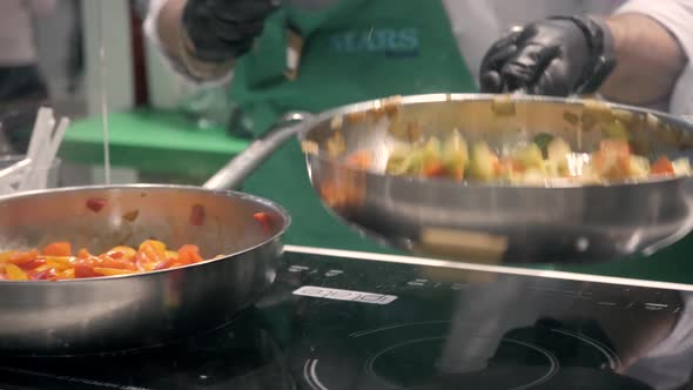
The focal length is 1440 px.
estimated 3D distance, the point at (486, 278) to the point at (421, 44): 0.48 meters
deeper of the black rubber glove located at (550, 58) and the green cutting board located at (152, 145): the green cutting board
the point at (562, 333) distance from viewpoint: 1.11 meters
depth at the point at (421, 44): 1.64 meters
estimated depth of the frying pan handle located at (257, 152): 1.24 meters
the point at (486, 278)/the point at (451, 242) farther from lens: the point at (486, 278)
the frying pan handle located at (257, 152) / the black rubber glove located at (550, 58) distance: 0.29 meters
